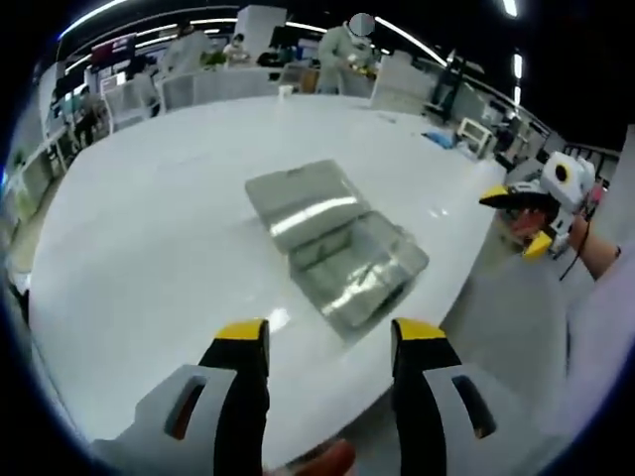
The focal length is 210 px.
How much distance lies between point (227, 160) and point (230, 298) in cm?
34.7

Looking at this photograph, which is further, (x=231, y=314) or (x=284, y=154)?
(x=284, y=154)

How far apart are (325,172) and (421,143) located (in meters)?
0.705

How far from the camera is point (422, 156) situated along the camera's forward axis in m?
0.701

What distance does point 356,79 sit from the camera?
1273mm

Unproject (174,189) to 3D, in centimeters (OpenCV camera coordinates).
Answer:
(-30.9, -8.2, 34.4)

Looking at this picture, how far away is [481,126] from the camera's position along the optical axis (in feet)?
2.939

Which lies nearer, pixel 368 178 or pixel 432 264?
pixel 432 264

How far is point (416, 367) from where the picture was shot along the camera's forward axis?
61mm

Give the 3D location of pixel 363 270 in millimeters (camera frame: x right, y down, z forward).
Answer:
(53, 56, 294)

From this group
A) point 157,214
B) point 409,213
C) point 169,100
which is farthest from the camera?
point 169,100

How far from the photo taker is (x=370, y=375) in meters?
0.198

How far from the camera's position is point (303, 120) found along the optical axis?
713 mm

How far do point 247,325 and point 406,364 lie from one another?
0.249ft

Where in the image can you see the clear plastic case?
(338,253)

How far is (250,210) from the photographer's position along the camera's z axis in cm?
34.3

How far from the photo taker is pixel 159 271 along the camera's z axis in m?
0.228

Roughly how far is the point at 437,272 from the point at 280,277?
0.257 m
